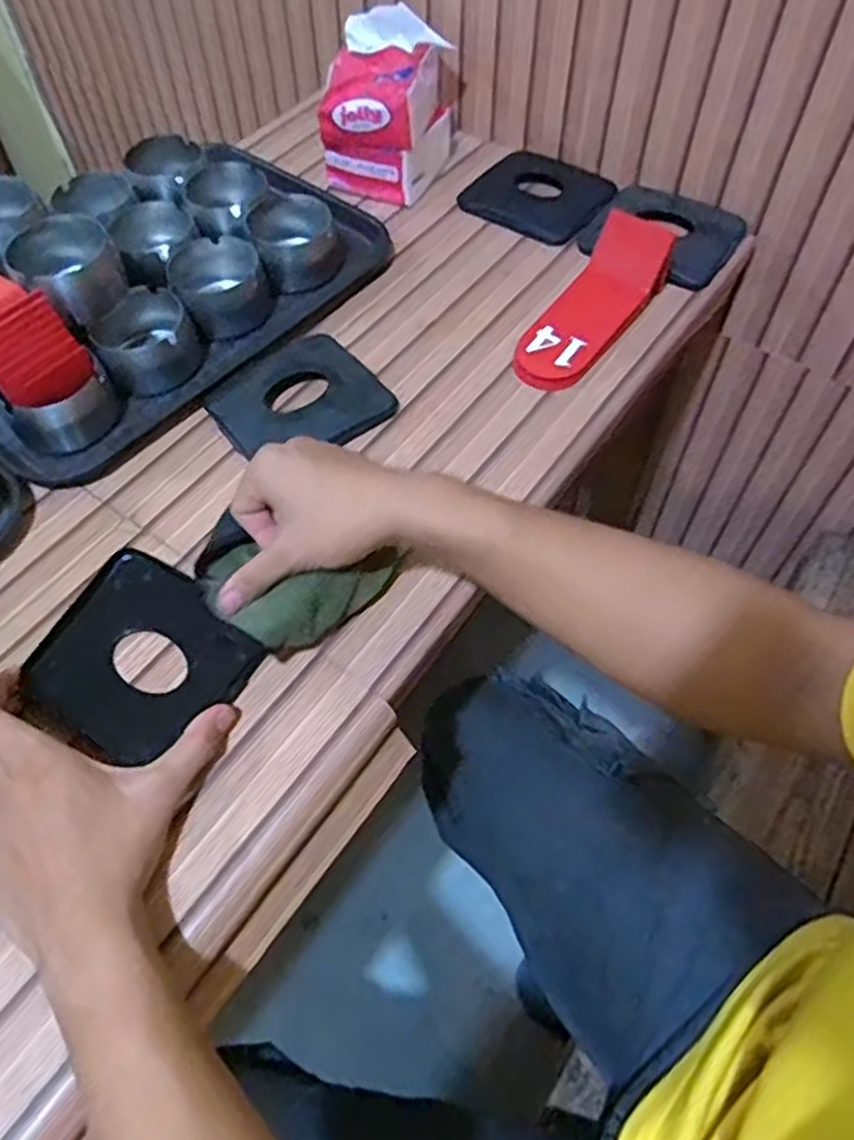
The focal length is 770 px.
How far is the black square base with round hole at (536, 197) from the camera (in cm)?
76.8
